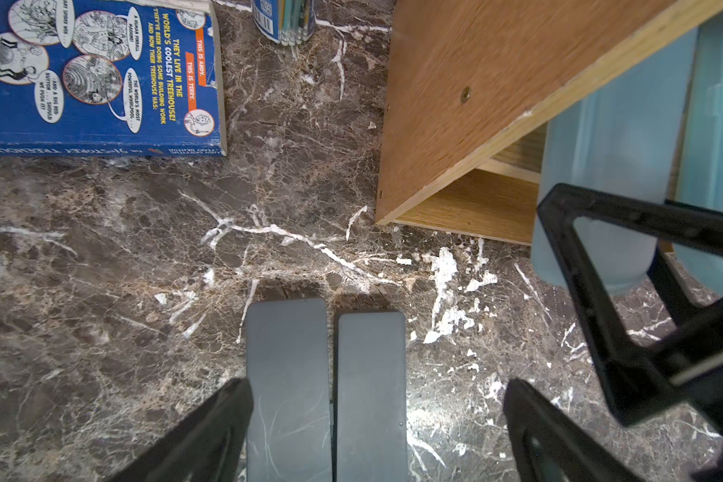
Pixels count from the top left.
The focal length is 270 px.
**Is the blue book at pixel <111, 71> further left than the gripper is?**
Yes.

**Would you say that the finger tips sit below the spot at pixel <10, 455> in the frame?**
No.

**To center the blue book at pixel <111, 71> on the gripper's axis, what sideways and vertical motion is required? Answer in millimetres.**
218 millimetres to the left and 105 millimetres up.

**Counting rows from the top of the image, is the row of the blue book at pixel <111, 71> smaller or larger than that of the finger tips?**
Smaller.

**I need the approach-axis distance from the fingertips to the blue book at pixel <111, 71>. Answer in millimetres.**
Approx. 194 millimetres.

